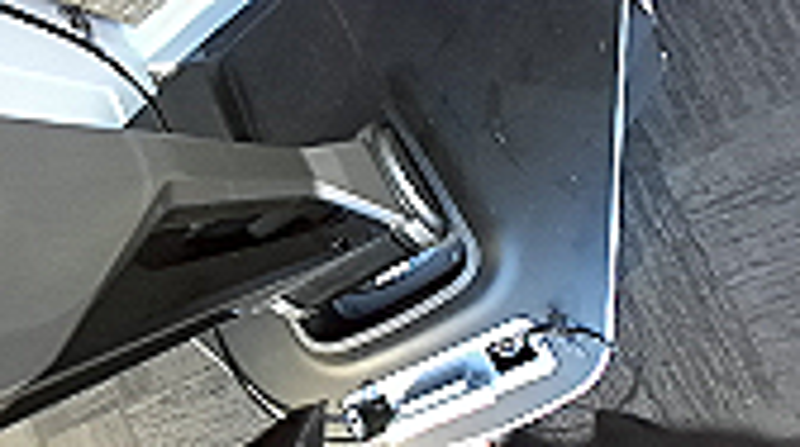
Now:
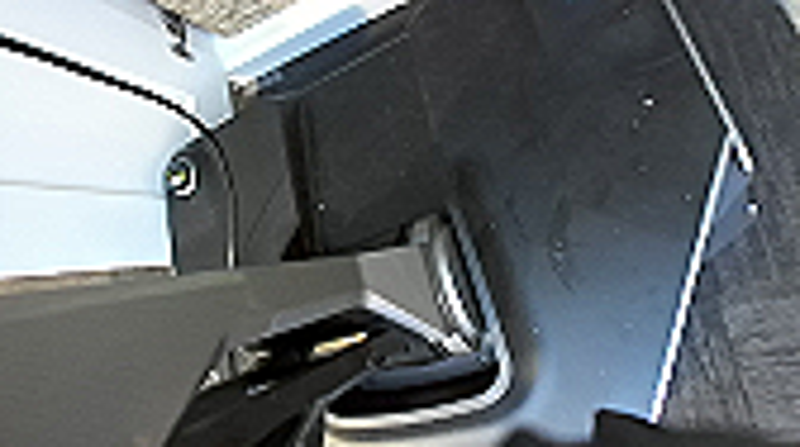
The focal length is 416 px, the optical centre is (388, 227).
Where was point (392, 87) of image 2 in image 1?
[311, 23]
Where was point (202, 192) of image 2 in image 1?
hidden
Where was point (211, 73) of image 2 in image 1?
[129, 64]
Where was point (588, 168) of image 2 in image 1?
[508, 45]
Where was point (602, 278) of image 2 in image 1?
[542, 143]
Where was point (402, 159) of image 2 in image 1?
[336, 89]
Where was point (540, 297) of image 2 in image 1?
[490, 177]
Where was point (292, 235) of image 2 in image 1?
hidden
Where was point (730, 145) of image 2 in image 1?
out of view
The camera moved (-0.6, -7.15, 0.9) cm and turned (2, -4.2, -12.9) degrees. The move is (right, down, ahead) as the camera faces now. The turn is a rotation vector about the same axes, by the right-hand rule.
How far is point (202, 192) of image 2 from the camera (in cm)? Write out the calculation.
Match in image 1: hidden, so can't triangulate
Depth ≈ 57.8 cm
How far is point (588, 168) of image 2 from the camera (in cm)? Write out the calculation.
Match in image 1: (508, 45)
Lens distortion: small
Corrected for the turn = (508, 45) rotated by (-2, 4.2, 12.9) degrees = (577, 92)
Shift in y = 92 − 168 = -76 px
Pixels from centre = 92 − 227 = -135 px
Depth = (focal length × move down − pixels from centre × move ahead) ÷ shift = (416 × (-7.15) − (-135) × 0.9) ÷ (-76) = (-2974.4 − (-121.5)) ÷ (-76) = -2852.9 ÷ (-76) = 37.5 cm
